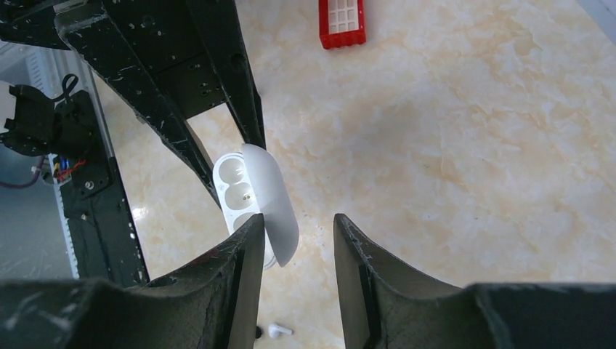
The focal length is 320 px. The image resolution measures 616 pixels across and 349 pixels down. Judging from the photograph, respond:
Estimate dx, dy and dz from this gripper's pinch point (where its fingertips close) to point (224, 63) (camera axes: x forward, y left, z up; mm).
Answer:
(11, 39, 78)

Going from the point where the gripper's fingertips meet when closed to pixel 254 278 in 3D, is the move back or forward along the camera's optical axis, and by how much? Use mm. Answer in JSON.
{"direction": "back", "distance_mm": 38}

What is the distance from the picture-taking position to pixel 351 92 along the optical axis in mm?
451

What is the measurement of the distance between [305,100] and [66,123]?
0.386 meters

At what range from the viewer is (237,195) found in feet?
0.559

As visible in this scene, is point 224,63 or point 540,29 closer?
point 224,63

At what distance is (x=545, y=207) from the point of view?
367 mm

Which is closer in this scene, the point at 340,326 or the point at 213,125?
the point at 340,326

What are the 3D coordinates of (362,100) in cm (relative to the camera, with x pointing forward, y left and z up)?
(44.5, -7.7, 10.7)

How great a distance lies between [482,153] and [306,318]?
1.021 ft

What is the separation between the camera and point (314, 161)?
44.7 cm

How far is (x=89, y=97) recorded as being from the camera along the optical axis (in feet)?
1.849

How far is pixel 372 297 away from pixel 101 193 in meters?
0.583

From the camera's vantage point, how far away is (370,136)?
0.434m

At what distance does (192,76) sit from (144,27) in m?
0.043

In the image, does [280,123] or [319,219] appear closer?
[319,219]

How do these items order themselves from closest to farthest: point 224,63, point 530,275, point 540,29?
point 224,63 → point 530,275 → point 540,29

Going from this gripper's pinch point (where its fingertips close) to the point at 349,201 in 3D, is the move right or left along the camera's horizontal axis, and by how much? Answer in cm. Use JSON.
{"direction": "right", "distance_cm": 6.0}

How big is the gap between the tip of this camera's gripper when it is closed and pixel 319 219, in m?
0.286

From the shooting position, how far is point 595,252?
0.348 meters

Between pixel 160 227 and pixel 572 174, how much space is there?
0.563 metres

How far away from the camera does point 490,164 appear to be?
1.279 ft

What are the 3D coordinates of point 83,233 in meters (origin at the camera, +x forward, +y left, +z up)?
(0.517, 0.374, -0.094)

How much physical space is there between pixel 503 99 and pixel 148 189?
0.536 m

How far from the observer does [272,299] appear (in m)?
0.428

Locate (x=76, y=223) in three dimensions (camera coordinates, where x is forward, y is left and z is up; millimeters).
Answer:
(524, 391, -79)

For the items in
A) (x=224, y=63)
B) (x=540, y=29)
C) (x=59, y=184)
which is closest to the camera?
(x=224, y=63)
